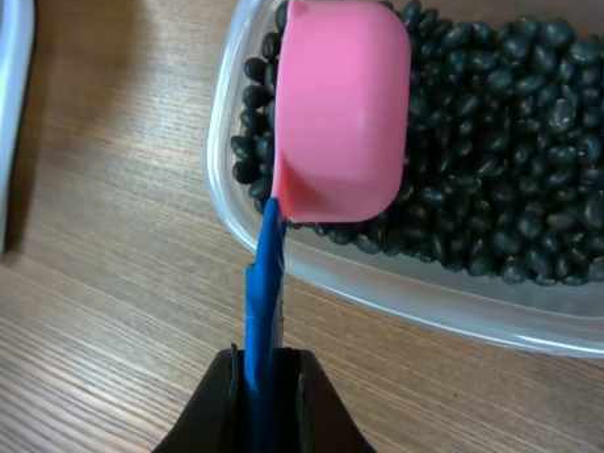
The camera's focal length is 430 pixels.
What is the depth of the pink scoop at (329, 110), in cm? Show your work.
Actual size ≈ 4.0 cm
Opposite edges: (276, 108), (406, 114)
Apparent size = sqrt((406 - 276)^2 + (114 - 108)^2) = 130 px
Distance = focal length * actual size / apparent size = 430 * 4.0 / 130 = 13.2 cm
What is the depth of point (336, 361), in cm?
21.0
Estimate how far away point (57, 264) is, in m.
0.271
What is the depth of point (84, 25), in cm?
26.2
